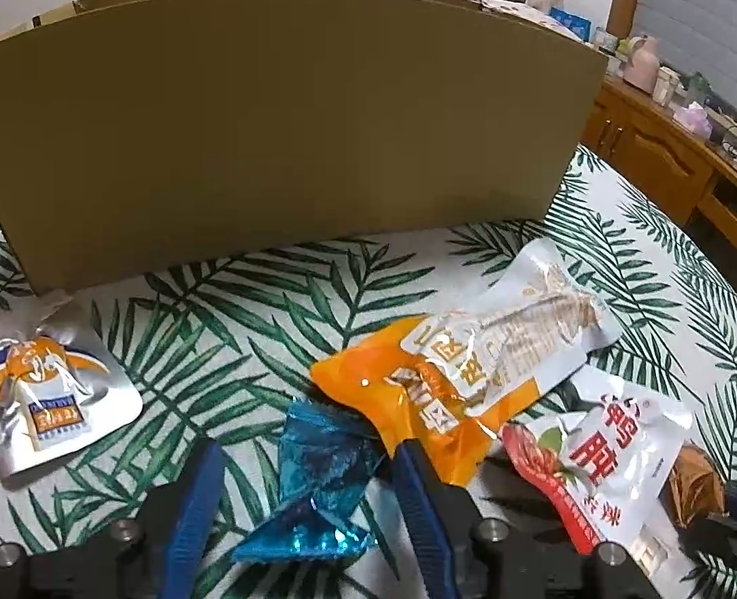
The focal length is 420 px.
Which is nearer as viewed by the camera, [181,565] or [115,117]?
[181,565]

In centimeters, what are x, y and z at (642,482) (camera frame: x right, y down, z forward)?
(10.9, 6.6, 12.5)

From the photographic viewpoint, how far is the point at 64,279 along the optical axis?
15.5 cm

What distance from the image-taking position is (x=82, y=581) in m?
0.049

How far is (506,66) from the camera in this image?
0.541ft

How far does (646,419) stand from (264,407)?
0.516 ft

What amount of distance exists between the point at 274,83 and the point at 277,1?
33mm

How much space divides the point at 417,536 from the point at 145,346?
124 millimetres

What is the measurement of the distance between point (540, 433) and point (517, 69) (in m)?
0.161

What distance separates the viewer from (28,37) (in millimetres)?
79

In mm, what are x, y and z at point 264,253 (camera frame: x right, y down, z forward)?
(-50, -23, 197)

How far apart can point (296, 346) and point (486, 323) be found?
7.6 centimetres

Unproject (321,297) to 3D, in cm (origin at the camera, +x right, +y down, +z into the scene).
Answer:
(-2.1, -0.1, 18.2)

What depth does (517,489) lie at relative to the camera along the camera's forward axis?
0.438 ft

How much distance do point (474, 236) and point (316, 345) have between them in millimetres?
122

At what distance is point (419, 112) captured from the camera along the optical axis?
0.559 ft

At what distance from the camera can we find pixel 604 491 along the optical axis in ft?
0.411

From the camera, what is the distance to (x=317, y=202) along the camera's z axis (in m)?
0.189

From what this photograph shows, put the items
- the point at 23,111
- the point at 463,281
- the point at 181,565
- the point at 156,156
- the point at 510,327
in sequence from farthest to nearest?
1. the point at 463,281
2. the point at 510,327
3. the point at 156,156
4. the point at 23,111
5. the point at 181,565

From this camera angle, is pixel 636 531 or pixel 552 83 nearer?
pixel 636 531

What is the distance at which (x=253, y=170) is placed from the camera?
16.2cm

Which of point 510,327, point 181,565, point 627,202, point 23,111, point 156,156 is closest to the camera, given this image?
point 181,565

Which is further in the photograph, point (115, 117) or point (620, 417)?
point (620, 417)
